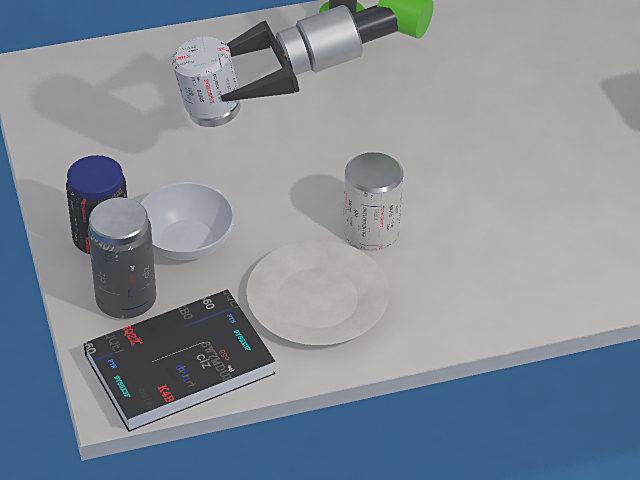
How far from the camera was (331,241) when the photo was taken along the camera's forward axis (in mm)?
2229

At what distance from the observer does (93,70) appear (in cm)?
248.1

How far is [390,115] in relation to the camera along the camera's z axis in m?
2.42

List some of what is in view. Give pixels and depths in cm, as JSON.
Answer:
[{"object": "plate", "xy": [317, 292], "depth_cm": 218.4}, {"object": "can", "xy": [372, 200], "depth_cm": 217.3}]

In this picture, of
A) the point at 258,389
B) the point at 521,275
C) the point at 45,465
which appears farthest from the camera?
the point at 45,465

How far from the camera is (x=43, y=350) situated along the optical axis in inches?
125.88

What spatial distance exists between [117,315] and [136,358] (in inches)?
3.40

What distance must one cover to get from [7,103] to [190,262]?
0.41 m

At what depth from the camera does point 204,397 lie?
6.760 feet

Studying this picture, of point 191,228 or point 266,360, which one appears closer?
point 266,360

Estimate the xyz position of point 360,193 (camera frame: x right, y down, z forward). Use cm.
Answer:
(5.0, -5.8, 217.1)

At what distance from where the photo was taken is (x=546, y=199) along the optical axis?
7.586 feet

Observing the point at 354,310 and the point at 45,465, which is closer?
the point at 354,310

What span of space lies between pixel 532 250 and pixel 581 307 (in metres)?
0.11

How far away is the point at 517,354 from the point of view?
2.13 meters

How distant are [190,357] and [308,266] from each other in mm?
220

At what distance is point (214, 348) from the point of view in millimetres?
2091

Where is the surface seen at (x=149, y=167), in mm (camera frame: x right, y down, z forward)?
(-229, -98, 2343)
